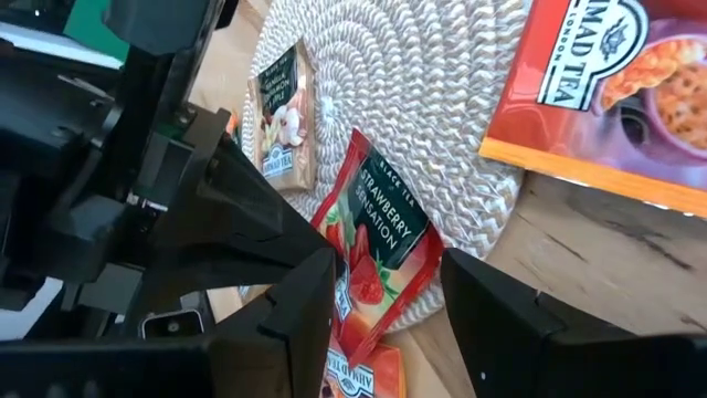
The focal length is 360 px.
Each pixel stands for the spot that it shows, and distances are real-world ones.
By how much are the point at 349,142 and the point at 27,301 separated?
0.121 m

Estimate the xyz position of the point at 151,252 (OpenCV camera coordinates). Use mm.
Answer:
(-73, 19, 125)

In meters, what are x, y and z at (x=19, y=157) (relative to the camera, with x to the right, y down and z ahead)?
(-0.091, -0.011, 0.094)

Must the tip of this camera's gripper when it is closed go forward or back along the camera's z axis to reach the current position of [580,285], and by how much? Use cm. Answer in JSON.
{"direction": "back", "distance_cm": 2.4}

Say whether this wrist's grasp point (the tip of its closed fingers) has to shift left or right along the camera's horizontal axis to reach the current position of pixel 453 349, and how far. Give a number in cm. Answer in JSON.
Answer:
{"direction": "right", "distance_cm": 1.8}

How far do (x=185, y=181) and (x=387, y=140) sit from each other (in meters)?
0.071

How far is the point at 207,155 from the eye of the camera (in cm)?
11.7

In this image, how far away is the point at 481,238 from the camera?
104mm

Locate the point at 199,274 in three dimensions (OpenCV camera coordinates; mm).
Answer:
(-60, 28, 132)

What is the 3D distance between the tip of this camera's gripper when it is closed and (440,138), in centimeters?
4.1

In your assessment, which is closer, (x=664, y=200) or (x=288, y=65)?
(x=664, y=200)

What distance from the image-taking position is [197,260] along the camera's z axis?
13.1 centimetres

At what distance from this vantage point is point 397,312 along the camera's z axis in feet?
0.418

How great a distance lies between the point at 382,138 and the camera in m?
0.136

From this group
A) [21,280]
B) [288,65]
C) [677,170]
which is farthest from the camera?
[288,65]

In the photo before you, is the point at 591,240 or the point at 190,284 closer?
the point at 591,240

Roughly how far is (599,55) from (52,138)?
0.469ft

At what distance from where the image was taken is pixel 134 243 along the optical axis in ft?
0.407

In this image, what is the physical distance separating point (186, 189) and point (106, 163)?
0.082 feet

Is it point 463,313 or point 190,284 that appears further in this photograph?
point 190,284

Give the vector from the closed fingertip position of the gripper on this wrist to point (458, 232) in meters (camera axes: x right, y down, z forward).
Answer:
(0.019, -0.008, 0.000)

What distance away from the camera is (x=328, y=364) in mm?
155

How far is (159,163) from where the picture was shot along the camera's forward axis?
11.5 centimetres

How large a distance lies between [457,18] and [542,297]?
0.087 meters

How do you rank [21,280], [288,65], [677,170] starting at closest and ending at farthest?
[677,170]
[21,280]
[288,65]

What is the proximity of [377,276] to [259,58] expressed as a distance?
159 millimetres

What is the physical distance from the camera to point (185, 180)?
0.114 metres
